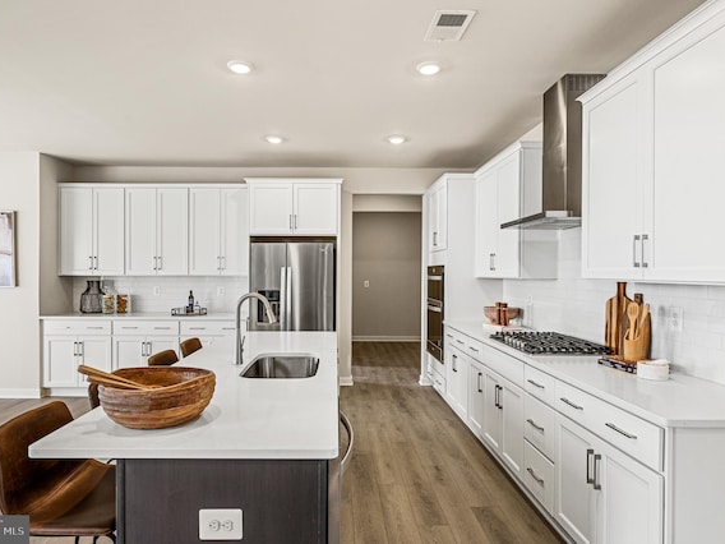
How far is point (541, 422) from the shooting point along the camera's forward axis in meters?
2.68

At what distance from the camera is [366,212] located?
9498 millimetres

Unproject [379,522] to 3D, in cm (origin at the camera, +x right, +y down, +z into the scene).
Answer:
(9, 139, 272)

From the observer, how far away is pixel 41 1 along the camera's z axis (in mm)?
2254

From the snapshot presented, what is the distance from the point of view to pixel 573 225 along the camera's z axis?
3.33m

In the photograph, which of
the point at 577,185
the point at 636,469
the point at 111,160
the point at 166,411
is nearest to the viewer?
the point at 166,411

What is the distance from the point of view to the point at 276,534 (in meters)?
1.32

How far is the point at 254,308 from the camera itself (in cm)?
520

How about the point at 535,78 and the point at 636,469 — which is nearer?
the point at 636,469

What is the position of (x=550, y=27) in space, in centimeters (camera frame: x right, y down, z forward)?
(97, -127, 257)

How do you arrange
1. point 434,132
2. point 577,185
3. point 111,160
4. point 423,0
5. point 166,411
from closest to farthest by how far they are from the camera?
1. point 166,411
2. point 423,0
3. point 577,185
4. point 434,132
5. point 111,160

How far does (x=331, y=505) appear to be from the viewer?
138 cm

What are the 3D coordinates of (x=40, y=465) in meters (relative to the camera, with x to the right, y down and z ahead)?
(-1.11, 0.67, 1.67)

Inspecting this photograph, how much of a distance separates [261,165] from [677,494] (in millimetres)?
5144

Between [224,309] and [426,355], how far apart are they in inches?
99.4

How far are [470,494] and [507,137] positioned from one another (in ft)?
10.6

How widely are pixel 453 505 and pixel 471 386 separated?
1287mm

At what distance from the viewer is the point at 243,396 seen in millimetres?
1847

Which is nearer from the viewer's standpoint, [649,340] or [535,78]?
[649,340]

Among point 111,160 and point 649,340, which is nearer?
point 649,340

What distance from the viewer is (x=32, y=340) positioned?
17.1ft

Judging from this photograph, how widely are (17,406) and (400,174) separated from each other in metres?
4.88

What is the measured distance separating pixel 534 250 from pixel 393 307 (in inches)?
230
